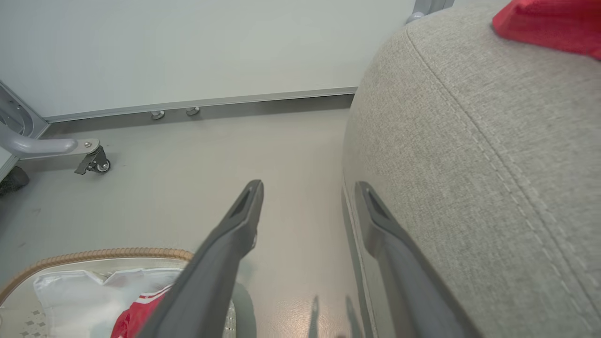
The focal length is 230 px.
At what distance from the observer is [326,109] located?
0.640m

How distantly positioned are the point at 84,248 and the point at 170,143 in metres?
0.292

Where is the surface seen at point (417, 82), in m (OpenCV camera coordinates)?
(0.090, -0.066, 0.176)

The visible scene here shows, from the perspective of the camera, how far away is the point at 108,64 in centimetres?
49.3

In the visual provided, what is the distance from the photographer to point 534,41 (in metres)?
0.137

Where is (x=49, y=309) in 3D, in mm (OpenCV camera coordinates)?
(-347, 196, 292)

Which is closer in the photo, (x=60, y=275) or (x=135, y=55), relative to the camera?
(x=60, y=275)

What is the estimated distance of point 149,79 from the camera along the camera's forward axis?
0.528 meters

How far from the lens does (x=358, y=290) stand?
0.370 m

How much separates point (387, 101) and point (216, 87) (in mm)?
472

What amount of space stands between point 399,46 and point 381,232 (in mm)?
202

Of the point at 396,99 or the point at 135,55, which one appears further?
the point at 135,55

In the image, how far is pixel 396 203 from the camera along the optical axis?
17.1 centimetres

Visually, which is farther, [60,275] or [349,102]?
[349,102]

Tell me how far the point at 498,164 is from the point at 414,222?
5.8 cm

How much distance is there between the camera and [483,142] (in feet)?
0.411

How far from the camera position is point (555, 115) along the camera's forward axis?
112 mm
